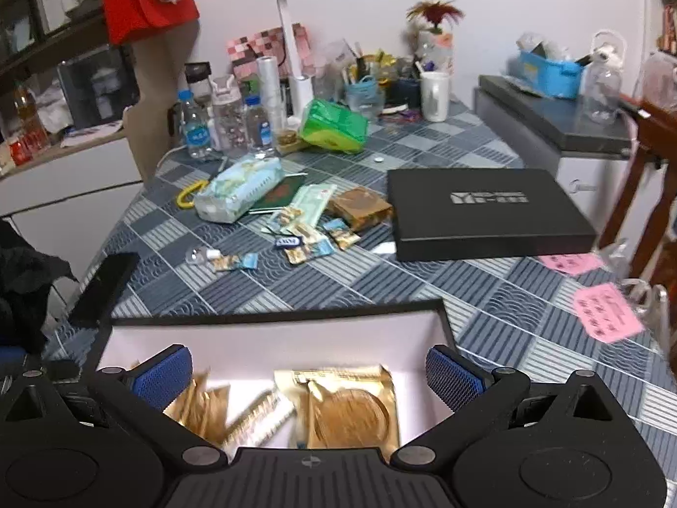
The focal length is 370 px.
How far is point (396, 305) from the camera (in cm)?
29.8
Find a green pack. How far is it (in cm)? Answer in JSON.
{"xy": [330, 126], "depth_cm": 72.7}
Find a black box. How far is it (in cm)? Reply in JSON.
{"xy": [450, 214], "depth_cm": 50.3}
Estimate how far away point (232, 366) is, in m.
0.343
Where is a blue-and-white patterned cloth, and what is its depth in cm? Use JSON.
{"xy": [507, 307], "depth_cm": 41.0}
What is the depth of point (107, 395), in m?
0.068
